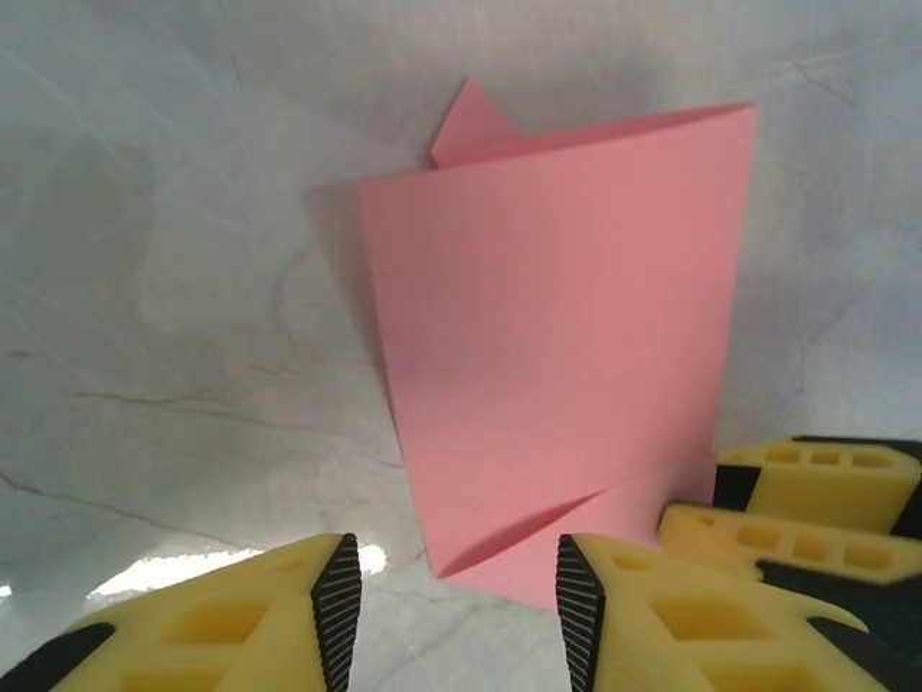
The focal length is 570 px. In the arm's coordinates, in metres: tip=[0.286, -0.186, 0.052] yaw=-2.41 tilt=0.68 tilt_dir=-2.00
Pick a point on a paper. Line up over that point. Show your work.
Paper: at (562, 317)
Going straight down, the gripper lands at: (357, 486)
Gap right in the picture ~ 0.049 m
Gap up in the picture ~ 0.032 m
Picture right, in the arm's axes = (cos(yaw), sin(yaw)) = (cos(-2.41), sin(-2.41)) = (-0.744, -0.668)
Picture up, in the arm's axes = (-sin(yaw), cos(yaw)) = (0.668, -0.744)
Move = gap right * picture right + gap up * picture up = 0.049 * (-0.744, -0.668) + 0.032 * (0.668, -0.744) = (-0.015, -0.057) m
Target = tip + move = (0.286, -0.186) + (-0.015, -0.057) = (0.271, -0.243) m
Distance to move = sqrt((-0.015)**2 + (-0.057)**2) = 0.059 m
Lined up before the move (within 0.02 m)? 0.059 >= 0.02, so no
